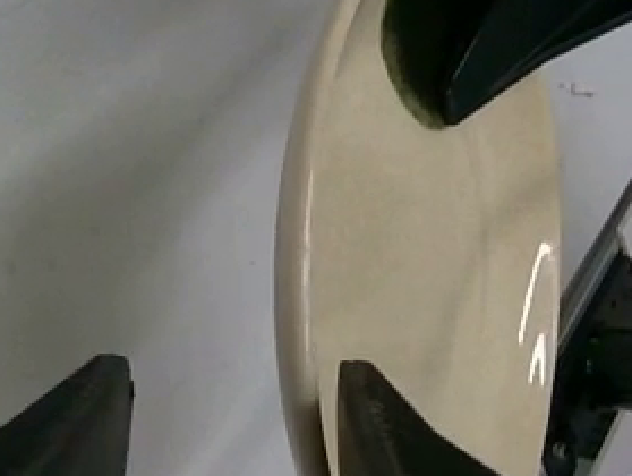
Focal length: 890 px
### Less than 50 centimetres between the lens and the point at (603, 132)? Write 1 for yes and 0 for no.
0

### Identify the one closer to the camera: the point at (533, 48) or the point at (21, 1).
point at (533, 48)

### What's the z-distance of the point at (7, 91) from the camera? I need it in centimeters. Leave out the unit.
33.5

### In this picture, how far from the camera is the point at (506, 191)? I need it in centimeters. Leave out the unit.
24.3

